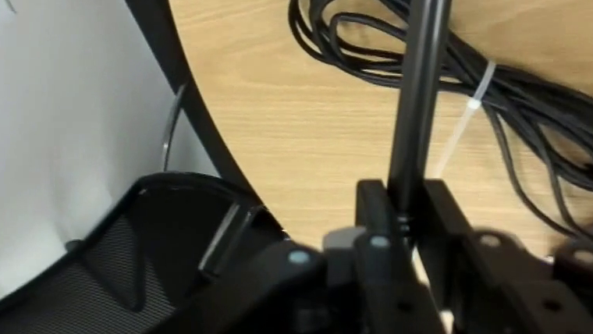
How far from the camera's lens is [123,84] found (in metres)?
1.594

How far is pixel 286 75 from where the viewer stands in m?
0.506

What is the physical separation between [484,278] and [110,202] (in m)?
1.551

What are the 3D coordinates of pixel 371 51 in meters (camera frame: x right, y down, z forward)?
(0.056, -0.086, 0.425)

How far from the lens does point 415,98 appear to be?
15.5 cm

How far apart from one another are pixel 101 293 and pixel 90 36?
717 millimetres

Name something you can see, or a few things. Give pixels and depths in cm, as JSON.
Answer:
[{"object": "pen", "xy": [427, 29], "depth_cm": 14.8}]

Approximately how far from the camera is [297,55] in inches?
19.03

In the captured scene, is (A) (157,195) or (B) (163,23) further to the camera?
(B) (163,23)

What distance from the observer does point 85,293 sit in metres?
1.149

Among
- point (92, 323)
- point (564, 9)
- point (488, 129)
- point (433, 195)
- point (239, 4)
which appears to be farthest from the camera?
point (92, 323)

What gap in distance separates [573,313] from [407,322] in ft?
0.092

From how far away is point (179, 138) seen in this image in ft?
5.823

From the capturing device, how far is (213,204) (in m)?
1.308

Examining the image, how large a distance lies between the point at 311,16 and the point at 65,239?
1.249m

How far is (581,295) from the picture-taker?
0.117m

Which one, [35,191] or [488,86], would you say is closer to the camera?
[488,86]

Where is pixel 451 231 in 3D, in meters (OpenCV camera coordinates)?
(0.037, 0.015, 0.137)
